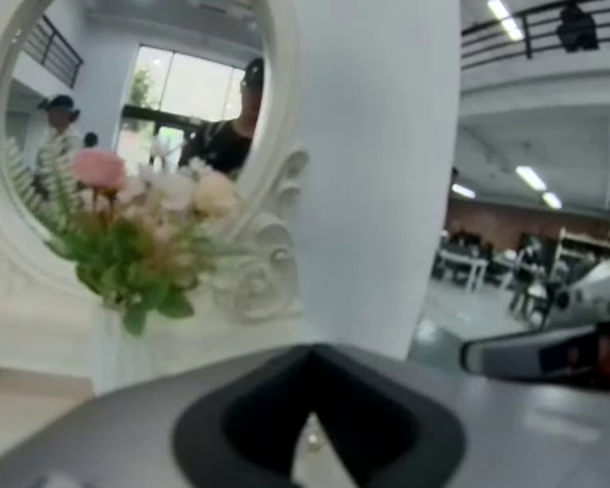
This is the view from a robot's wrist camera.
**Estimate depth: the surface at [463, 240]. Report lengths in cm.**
499

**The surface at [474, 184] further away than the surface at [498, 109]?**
Yep.

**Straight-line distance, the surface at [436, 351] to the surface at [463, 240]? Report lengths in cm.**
387

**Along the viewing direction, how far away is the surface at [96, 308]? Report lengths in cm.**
17

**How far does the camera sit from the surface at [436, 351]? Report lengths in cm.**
214

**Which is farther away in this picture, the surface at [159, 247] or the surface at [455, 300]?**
surface at [455, 300]

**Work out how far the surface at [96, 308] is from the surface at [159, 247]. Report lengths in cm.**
9

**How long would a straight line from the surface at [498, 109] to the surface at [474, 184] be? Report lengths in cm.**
287

